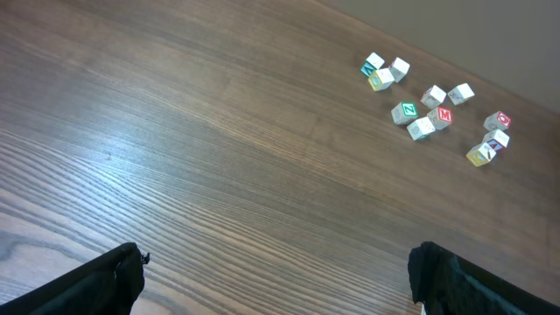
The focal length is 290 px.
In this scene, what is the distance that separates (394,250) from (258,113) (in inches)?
12.06

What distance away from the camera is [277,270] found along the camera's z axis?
1.269ft

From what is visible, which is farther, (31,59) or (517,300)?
(31,59)

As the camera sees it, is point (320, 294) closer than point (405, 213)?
Yes

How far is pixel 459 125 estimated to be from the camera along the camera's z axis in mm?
575

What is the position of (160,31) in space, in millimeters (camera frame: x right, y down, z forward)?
(-209, -220, 490)

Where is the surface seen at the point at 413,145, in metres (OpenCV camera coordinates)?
(0.246, -0.024, 0.526)

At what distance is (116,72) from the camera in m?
0.44

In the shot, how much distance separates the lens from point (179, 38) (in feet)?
1.62

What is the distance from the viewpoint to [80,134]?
39.3 cm

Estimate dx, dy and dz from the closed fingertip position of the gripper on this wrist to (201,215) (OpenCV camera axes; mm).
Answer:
(-108, 45, 296)

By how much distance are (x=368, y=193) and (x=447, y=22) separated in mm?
401

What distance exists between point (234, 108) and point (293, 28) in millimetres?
230

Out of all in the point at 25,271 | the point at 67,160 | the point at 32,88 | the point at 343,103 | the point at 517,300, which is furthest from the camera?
the point at 343,103

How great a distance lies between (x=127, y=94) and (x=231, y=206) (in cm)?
23.4

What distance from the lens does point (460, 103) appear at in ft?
1.97

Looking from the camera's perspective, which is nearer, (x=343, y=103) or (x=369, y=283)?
(x=369, y=283)

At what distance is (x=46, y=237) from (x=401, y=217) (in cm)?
49.5

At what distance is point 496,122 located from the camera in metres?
0.57

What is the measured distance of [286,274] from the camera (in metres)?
0.39

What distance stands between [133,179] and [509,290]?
0.41 m

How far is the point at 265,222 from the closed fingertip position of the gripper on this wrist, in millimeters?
318

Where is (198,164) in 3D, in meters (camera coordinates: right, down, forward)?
(-0.121, 0.009, 0.416)

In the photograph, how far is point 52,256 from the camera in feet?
1.09

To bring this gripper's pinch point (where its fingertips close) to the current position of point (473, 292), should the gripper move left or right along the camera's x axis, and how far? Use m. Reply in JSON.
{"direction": "right", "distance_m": 0.049}

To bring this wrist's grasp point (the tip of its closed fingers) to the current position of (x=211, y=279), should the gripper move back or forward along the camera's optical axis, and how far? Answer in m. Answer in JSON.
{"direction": "forward", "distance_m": 0.269}

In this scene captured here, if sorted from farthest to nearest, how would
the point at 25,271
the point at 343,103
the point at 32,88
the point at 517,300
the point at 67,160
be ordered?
1. the point at 343,103
2. the point at 32,88
3. the point at 67,160
4. the point at 25,271
5. the point at 517,300
